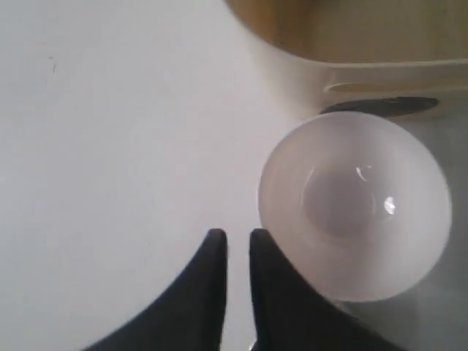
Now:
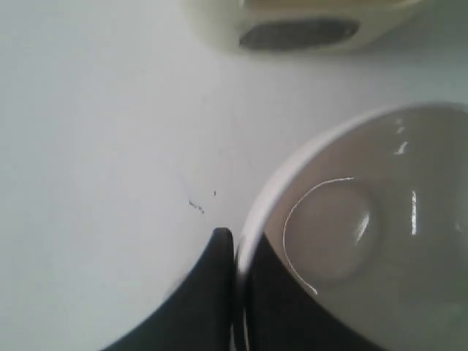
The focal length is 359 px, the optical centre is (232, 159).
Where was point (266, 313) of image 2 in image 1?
on the gripper
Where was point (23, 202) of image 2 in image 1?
[124, 251]
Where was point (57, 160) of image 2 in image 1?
[155, 213]
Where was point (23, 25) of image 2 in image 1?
[135, 97]
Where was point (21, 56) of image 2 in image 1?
[132, 122]
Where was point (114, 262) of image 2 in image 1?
hidden
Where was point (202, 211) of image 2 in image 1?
hidden
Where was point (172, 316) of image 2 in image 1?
on the gripper
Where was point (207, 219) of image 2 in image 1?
hidden
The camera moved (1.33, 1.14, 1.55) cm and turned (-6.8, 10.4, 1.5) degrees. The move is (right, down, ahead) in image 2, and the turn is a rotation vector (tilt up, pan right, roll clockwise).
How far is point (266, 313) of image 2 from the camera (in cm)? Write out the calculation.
In image 1: it moves with the camera, so can't triangulate
Depth ≈ 7.1 cm
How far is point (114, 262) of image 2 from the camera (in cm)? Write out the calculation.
In image 1: hidden, so can't triangulate
Depth ≈ 26.3 cm
